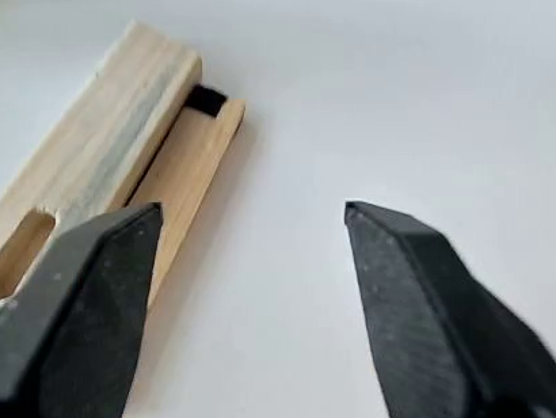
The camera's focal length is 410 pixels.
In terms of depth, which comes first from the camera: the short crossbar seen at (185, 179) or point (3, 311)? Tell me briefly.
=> It looks like point (3, 311) is nearer.
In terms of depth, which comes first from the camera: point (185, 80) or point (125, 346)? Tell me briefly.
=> It looks like point (125, 346) is nearer.
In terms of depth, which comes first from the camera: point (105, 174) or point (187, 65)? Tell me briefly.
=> It looks like point (105, 174) is nearer.
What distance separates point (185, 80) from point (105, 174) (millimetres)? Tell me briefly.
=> That's roughly 55 millimetres.
